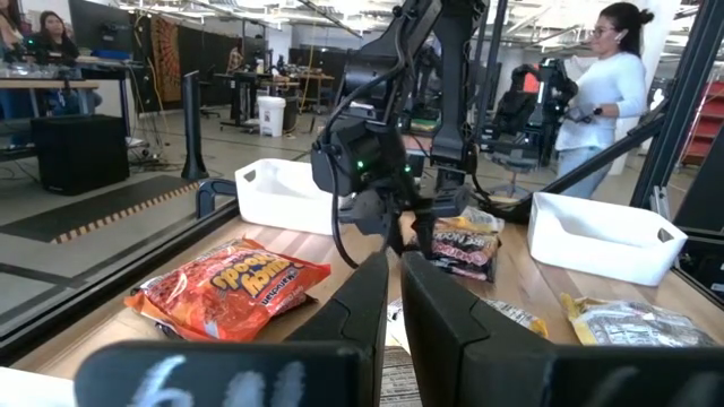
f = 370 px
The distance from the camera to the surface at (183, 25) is 14 feet.
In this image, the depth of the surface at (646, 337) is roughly 1 foot.
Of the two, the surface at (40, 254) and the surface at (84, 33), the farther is the surface at (84, 33).
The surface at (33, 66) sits 10 feet from the camera.
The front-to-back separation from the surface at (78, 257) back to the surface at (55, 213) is 2 feet.
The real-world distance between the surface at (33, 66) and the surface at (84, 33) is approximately 2 feet.
